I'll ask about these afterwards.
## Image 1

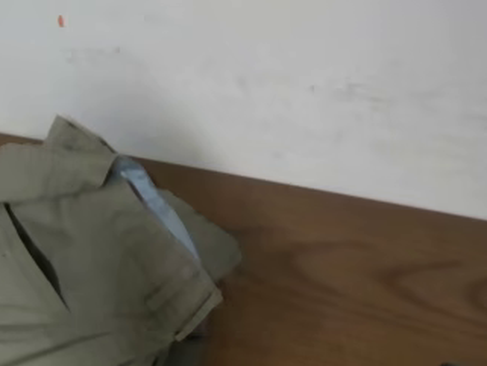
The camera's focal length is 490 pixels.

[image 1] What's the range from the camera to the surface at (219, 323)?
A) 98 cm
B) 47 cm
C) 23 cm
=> B) 47 cm
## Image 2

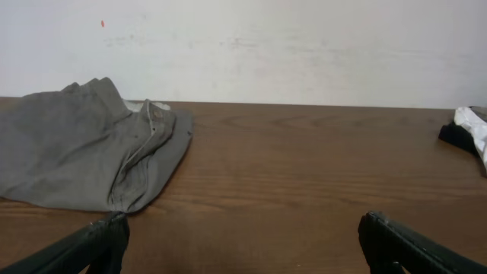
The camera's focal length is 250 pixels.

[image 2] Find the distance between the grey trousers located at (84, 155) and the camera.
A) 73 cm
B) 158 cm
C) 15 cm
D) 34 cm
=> D) 34 cm
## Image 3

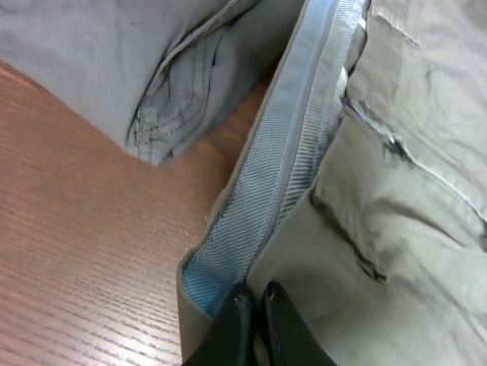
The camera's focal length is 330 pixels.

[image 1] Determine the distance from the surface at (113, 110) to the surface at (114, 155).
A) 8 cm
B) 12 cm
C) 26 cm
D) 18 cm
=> B) 12 cm
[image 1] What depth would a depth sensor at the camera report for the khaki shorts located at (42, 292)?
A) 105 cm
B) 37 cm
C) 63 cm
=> B) 37 cm
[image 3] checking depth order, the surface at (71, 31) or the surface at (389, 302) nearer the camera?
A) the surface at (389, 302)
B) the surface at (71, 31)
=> B) the surface at (71, 31)
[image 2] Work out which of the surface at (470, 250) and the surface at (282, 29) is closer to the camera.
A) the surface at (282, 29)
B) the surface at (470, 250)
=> B) the surface at (470, 250)
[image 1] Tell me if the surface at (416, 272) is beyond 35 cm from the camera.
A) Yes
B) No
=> A) Yes
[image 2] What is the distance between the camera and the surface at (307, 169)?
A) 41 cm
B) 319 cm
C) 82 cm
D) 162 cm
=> A) 41 cm
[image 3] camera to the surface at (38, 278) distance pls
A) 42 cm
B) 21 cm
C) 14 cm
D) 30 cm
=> B) 21 cm
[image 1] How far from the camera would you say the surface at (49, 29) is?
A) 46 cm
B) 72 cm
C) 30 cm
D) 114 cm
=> A) 46 cm
